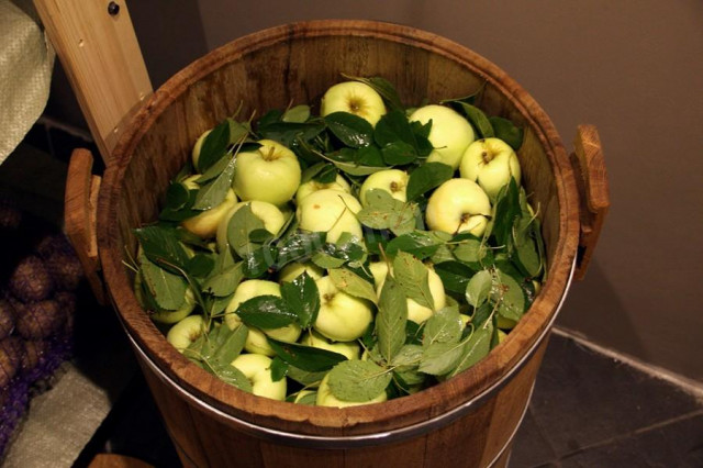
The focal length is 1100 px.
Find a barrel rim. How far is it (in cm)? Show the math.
Position in the image: (365, 412)
Endpoints: (104, 270), (576, 218)
Apparent span = √((576 - 104)² + (270 - 218)²) = 475 px
True span ≈ 44.2 cm
Distance from the camera = focal length · true span / apparent span = 1100 · 44.2 / 475 = 102.4 cm
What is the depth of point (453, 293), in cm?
114.9
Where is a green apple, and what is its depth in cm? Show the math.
Position in the image: (258, 334)
Endpoints: (240, 283), (274, 353)
Apparent span = √((274 - 240)² + (353 - 283)²) = 78 px
True span ≈ 7.8 cm
Distance from the camera = focal length · true span / apparent span = 1100 · 7.8 / 78 = 110.0 cm
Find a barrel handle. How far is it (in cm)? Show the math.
Position in the image: (589, 192)
Endpoints: (582, 278), (590, 125)
Apparent span = √((590 - 582)² + (278 - 125)²) = 153 px
True span ≈ 15.2 cm
Distance from the camera = focal length · true span / apparent span = 1100 · 15.2 / 153 = 109.3 cm
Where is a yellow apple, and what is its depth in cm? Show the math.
Position in the image: (267, 174)
Endpoints: (233, 180), (299, 167)
Apparent span = √((299 - 233)² + (180 - 167)²) = 67 px
True span ≈ 7.3 cm
Distance from the camera = focal length · true span / apparent span = 1100 · 7.3 / 67 = 119.9 cm
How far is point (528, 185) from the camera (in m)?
1.210
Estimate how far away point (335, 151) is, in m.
1.273
